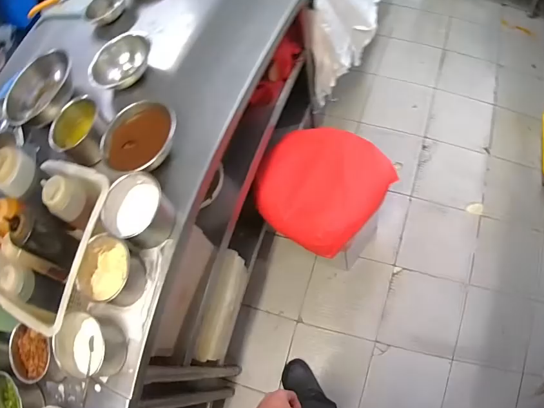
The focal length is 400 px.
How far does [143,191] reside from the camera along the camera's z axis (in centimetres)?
68.5

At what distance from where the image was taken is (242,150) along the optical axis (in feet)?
3.709

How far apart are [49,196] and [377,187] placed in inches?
34.00

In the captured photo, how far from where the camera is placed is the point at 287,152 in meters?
1.197

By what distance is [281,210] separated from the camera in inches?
44.13

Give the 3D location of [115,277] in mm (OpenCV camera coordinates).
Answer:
(-286, 124, 665)

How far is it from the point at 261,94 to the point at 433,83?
0.958m

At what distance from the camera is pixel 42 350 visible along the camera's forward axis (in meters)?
0.623

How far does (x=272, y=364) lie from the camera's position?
1365 millimetres

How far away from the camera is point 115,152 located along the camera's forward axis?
76.6cm

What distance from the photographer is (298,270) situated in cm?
148.0

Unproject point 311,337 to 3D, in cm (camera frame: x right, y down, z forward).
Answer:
(13.3, 48.3, 138.0)

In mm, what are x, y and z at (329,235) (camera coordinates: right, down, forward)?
(155, 85, 1067)

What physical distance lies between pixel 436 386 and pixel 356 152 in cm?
87.7

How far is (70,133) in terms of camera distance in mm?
822
